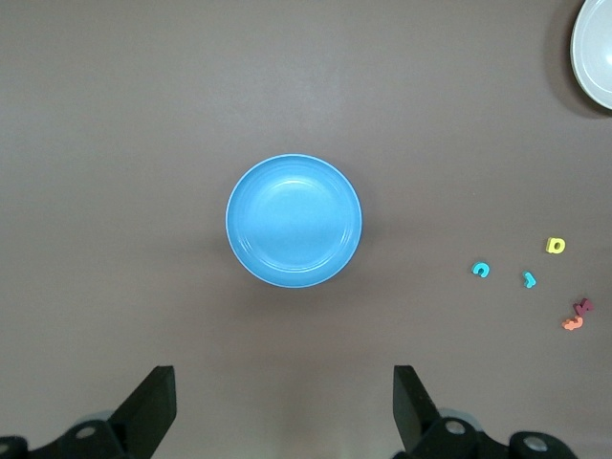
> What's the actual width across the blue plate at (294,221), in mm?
198
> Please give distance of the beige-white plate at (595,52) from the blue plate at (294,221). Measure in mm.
488
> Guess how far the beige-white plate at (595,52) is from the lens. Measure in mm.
518
